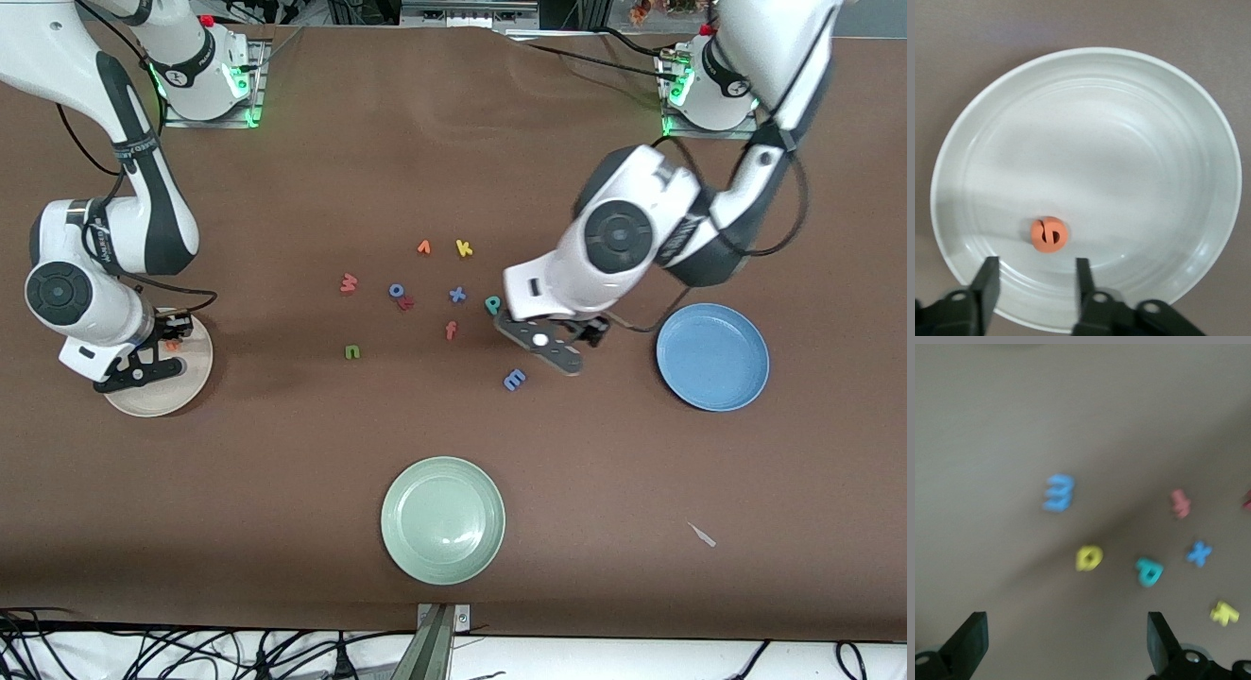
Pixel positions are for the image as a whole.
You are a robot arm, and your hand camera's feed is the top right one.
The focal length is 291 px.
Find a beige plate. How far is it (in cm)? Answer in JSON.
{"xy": [1207, 130], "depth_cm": 18.0}
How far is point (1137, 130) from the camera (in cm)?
19.0
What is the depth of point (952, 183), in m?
0.181
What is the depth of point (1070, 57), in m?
0.156
